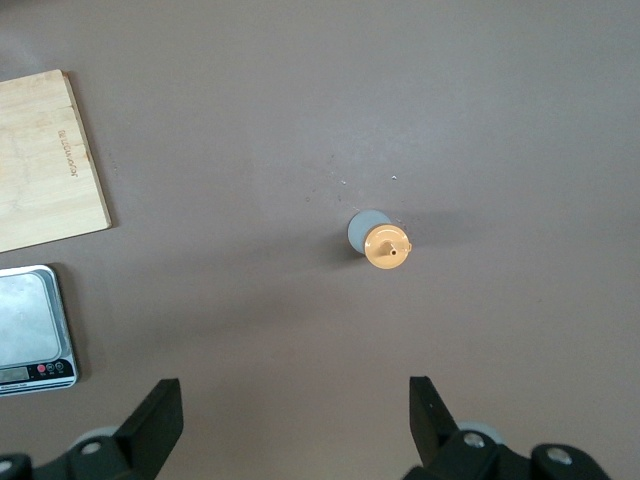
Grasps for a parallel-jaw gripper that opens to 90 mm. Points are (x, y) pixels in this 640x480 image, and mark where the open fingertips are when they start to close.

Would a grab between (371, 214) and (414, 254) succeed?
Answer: Yes

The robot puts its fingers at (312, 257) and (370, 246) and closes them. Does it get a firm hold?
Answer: No

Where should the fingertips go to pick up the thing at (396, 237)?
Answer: [[364, 266], [404, 222]]

